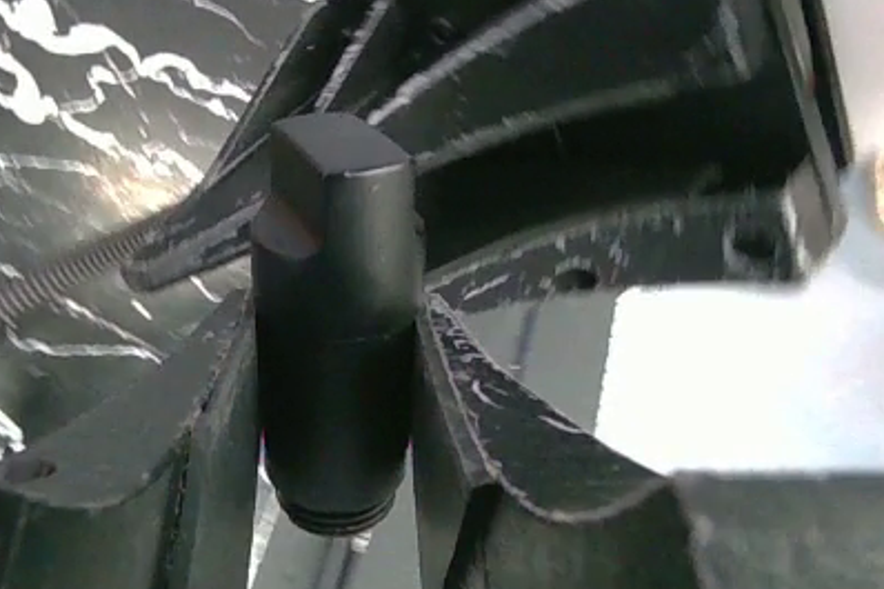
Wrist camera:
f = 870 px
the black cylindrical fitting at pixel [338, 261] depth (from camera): 11cm
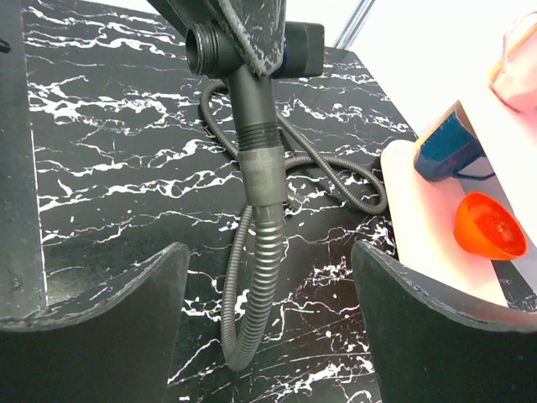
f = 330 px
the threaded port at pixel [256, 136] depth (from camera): 15cm
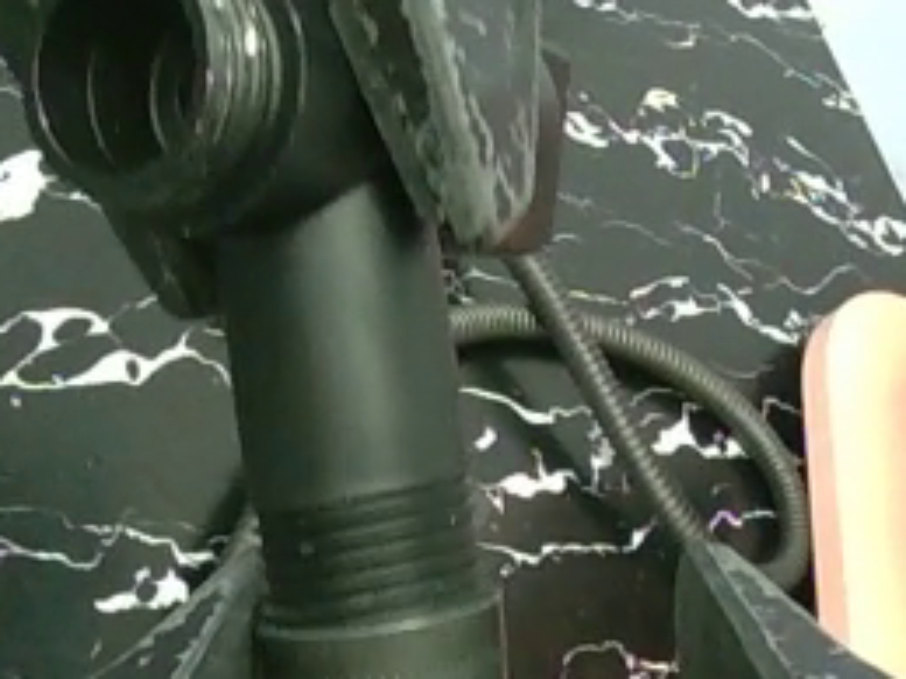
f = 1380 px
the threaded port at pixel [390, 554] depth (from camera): 12cm
